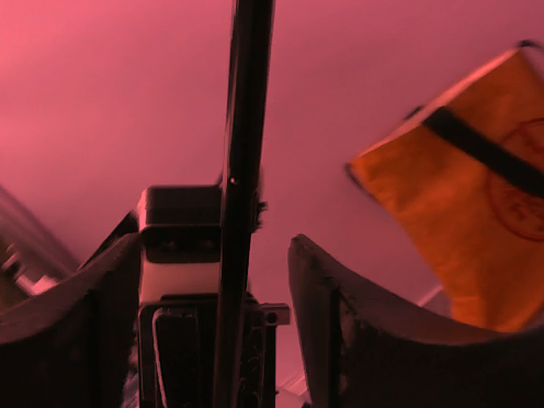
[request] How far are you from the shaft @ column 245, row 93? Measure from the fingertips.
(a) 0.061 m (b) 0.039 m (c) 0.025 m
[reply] (a) 0.061 m
